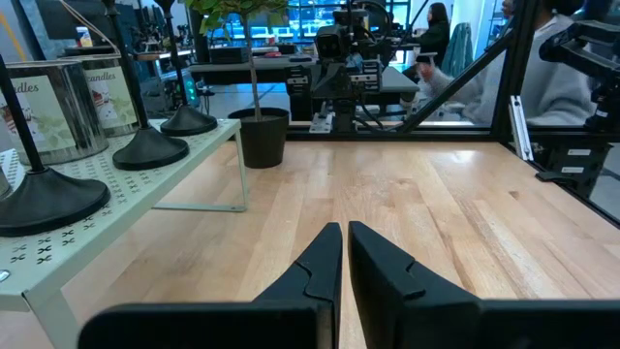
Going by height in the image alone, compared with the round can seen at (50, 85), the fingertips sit lower.
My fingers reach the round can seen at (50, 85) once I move 25 cm to the left, 4 cm up and 20 cm forward.
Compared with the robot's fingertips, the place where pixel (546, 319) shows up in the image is lower.
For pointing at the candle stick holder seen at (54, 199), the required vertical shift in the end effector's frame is down.
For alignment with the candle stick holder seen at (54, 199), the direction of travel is left.
